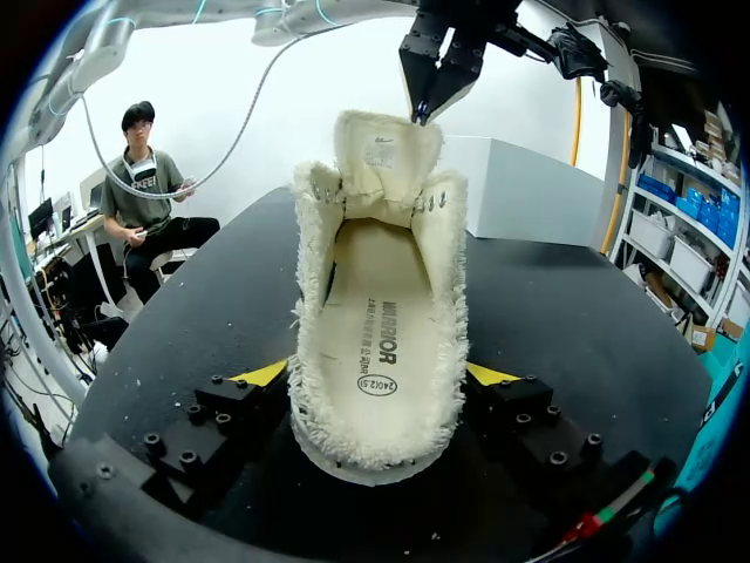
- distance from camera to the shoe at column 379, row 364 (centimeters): 11.0
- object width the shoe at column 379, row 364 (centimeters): 6.5
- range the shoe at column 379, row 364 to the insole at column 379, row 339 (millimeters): 16
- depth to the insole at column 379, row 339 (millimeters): 123
